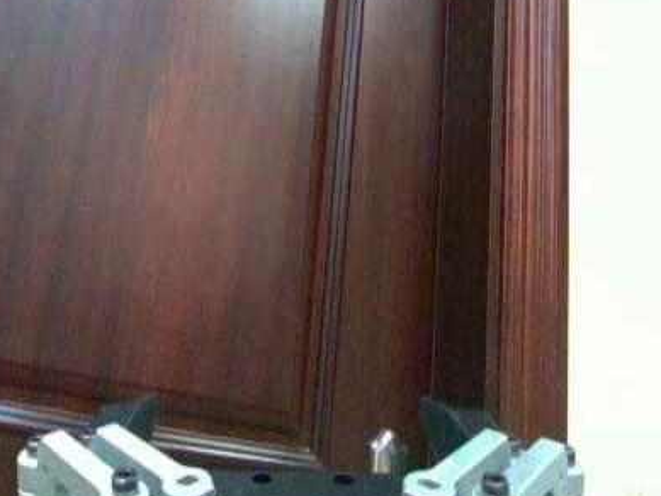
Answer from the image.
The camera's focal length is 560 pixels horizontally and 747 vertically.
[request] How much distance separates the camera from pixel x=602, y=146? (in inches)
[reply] 24.9 in
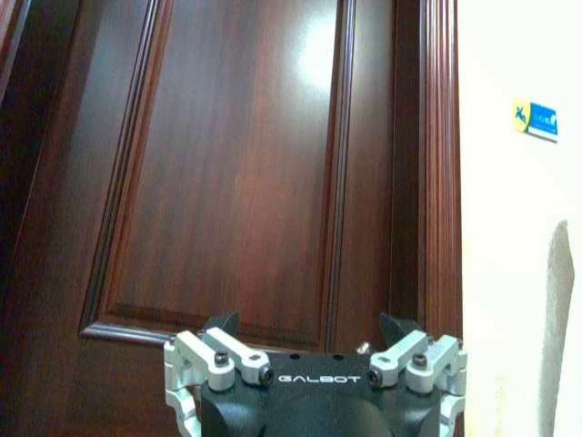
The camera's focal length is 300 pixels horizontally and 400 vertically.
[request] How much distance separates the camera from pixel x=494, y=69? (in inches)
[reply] 25.7 in
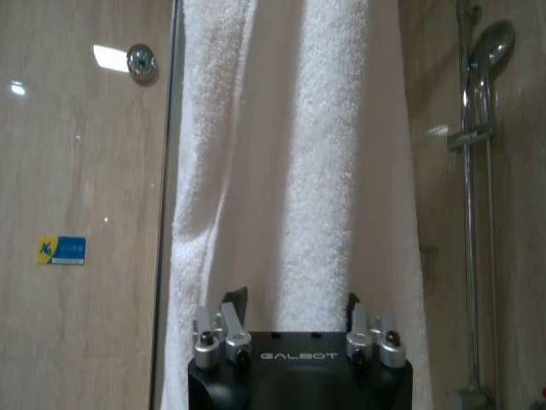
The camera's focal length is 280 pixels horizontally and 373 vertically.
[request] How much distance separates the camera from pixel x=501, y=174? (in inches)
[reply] 27.5 in
